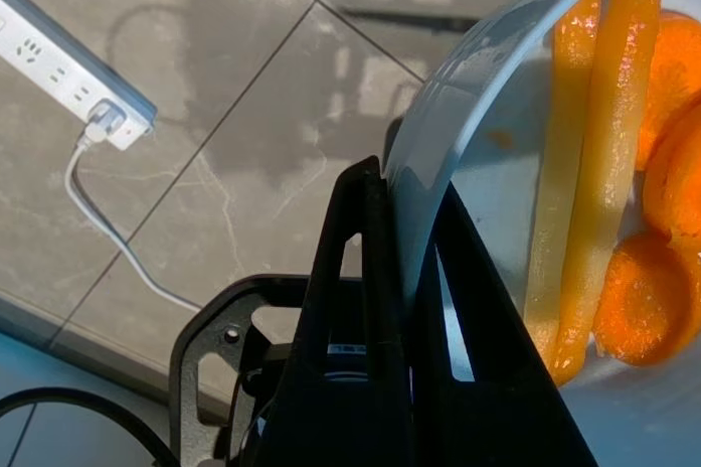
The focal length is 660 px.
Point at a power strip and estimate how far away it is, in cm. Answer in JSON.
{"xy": [1, 17], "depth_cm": 64.4}
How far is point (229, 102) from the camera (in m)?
0.73
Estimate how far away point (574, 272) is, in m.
0.14
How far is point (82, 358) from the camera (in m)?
1.00
